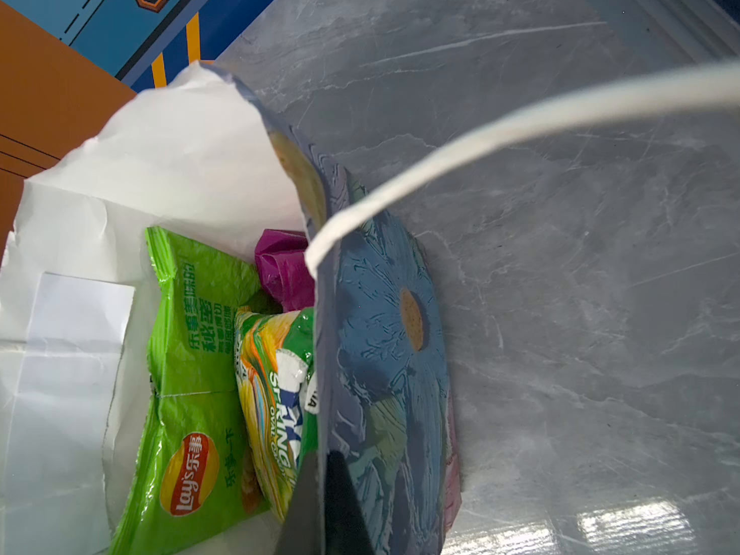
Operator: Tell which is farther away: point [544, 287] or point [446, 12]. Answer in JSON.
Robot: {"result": "point [446, 12]"}
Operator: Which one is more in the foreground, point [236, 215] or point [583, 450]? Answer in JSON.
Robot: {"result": "point [236, 215]"}
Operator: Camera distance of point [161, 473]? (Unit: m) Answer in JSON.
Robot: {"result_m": 0.163}
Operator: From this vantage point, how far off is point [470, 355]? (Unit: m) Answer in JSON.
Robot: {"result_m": 0.319}
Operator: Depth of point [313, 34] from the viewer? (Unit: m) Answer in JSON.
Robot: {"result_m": 0.444}
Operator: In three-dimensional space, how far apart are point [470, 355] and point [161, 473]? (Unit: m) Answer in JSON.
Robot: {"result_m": 0.251}
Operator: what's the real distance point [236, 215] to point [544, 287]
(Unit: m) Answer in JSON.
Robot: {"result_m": 0.253}
